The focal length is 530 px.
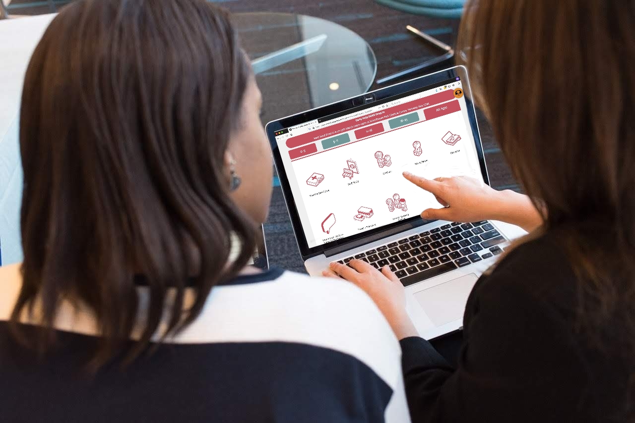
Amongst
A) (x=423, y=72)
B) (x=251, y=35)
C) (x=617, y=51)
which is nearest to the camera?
(x=617, y=51)

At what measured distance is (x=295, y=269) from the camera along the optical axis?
63.1 inches

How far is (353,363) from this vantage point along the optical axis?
529mm

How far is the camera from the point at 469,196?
965 mm

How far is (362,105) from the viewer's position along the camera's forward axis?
102cm

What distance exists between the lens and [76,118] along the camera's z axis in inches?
19.4

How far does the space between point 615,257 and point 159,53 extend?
0.49 meters

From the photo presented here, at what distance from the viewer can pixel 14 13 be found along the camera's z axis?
10.7 feet

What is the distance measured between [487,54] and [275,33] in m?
1.72

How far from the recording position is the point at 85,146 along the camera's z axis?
0.49m

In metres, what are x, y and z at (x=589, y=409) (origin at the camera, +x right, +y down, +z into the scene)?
(0.28, 0.21, 0.55)

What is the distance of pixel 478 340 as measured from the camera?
0.60 meters

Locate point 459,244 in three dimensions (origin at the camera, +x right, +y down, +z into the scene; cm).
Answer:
(28, 7, 106)

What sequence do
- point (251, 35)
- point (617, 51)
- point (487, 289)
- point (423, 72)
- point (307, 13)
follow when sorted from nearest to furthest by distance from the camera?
point (617, 51) < point (487, 289) < point (251, 35) < point (423, 72) < point (307, 13)

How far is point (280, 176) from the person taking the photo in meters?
1.02

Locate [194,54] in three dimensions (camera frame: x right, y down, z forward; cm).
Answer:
(-12, -15, 51)

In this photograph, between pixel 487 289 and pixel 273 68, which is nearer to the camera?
pixel 487 289

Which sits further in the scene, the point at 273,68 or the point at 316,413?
the point at 273,68

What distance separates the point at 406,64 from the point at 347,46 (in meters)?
0.64

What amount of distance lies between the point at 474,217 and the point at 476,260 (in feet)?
0.34

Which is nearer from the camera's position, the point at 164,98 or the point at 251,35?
the point at 164,98

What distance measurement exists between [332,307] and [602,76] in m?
0.34

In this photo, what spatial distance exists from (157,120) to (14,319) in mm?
259
